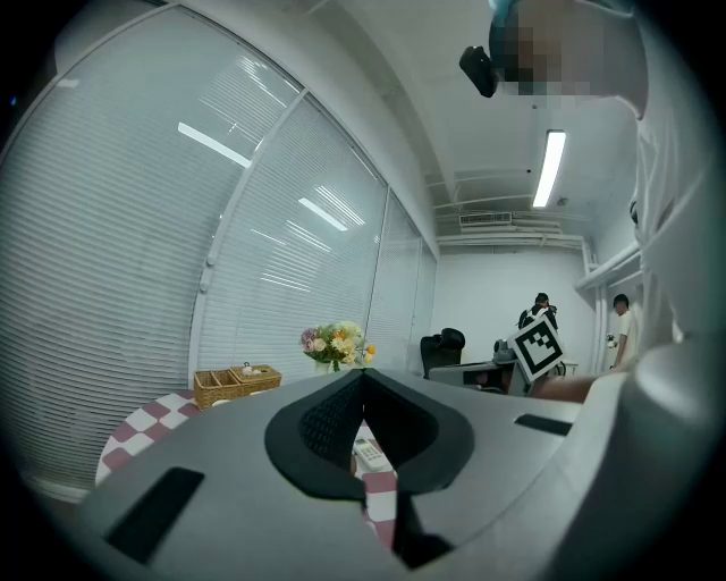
Along the camera's viewing axis, the spot at pixel (359, 163) is 115.0 centimeters out.
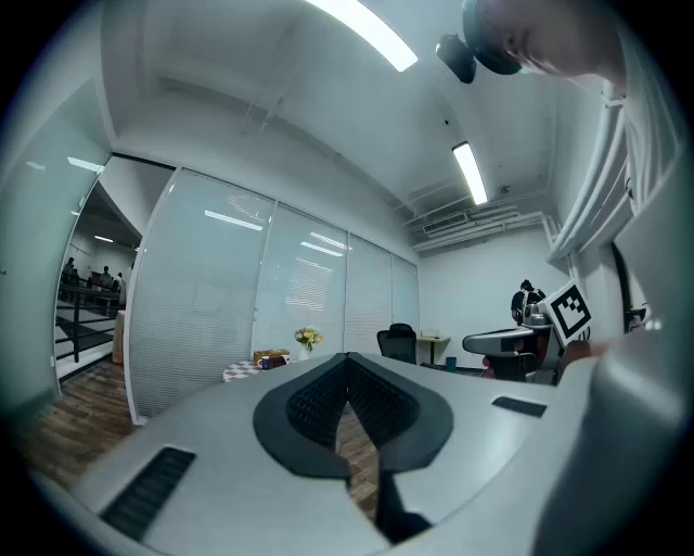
Along the camera's viewing axis, the spot at pixel (330, 270) is 202.4 centimeters out.
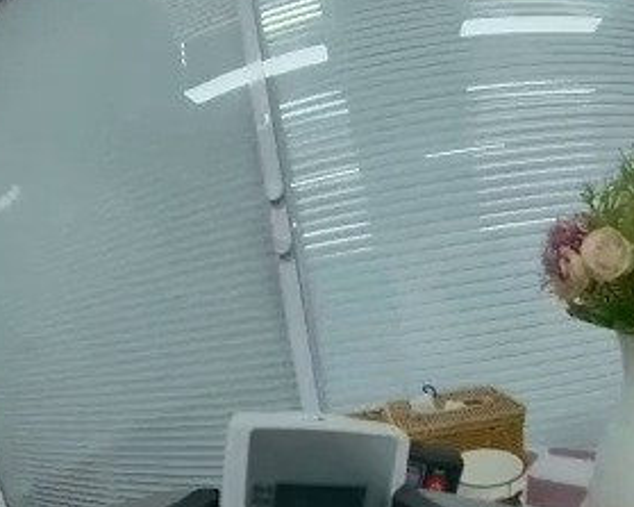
Along the camera's viewing axis, the basket seen at (460, 424) is 36.7 centimeters out.
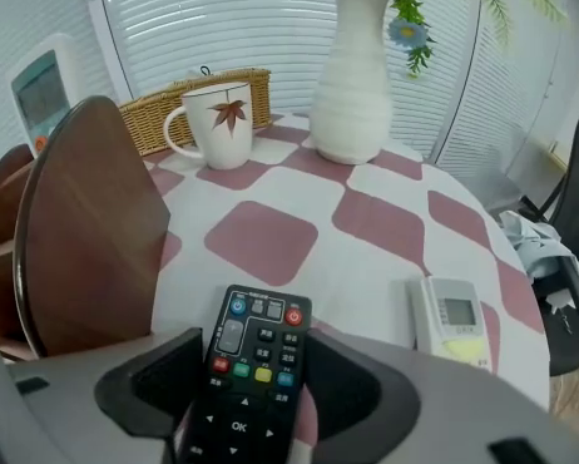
Along the camera's viewing axis, the dark brown wooden holder seen at (87, 235) is 5.7 centimeters out.
